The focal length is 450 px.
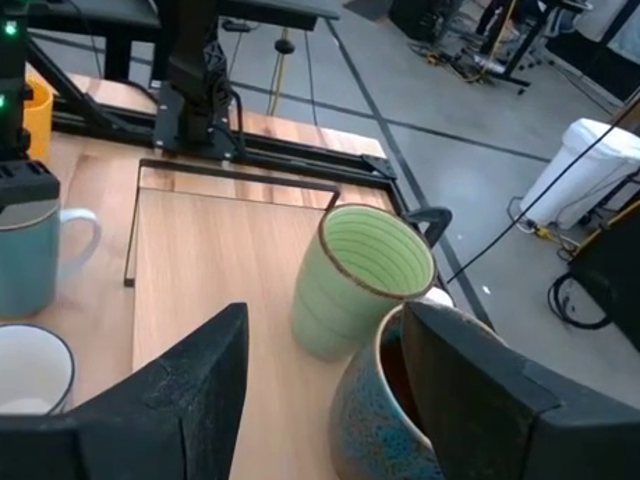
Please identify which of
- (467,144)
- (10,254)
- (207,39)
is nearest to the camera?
(10,254)

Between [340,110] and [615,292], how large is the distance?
190.2cm

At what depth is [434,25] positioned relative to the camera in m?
4.739

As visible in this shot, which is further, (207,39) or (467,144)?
(467,144)

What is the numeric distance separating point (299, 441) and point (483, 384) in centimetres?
26.3

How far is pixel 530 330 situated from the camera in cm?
215.2

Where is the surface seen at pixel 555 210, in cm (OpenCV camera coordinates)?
(141.1, -18.0, 282.0)

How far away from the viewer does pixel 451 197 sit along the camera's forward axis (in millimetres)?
2785

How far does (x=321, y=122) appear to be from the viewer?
289.9 cm

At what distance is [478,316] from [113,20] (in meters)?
1.837

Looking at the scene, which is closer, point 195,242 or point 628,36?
point 195,242

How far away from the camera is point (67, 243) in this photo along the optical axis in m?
0.519

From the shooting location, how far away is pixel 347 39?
420.8 cm

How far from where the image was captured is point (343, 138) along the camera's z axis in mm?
947

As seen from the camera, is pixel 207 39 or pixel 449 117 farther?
pixel 449 117

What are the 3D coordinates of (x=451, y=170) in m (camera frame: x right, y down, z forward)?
(0.854, -0.453, 3.045)

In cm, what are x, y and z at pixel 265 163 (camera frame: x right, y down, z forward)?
(-9.3, -12.9, 76.8)

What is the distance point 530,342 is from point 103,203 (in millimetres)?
2002

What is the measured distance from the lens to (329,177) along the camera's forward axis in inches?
32.15

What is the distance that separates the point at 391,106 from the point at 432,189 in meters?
0.976

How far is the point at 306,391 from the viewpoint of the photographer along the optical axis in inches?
13.17

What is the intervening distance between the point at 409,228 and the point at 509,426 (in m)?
0.282

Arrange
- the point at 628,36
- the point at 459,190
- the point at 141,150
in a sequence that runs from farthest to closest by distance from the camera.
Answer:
the point at 628,36 > the point at 459,190 > the point at 141,150
